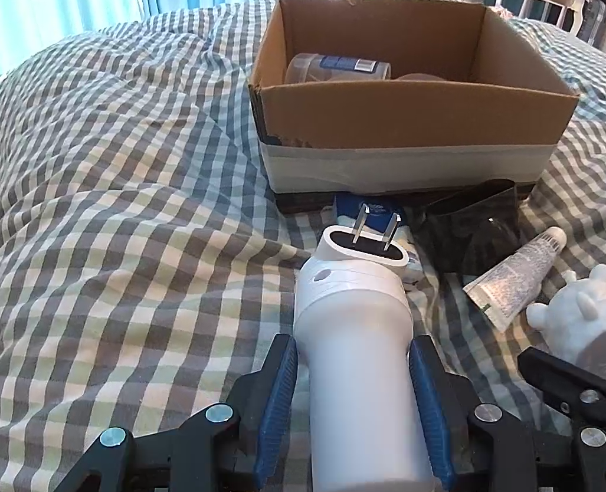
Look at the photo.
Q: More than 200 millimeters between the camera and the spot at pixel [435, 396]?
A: No
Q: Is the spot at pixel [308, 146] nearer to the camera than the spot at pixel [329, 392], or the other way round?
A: The spot at pixel [329, 392]
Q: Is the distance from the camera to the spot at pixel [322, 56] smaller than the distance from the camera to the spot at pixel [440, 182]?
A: No
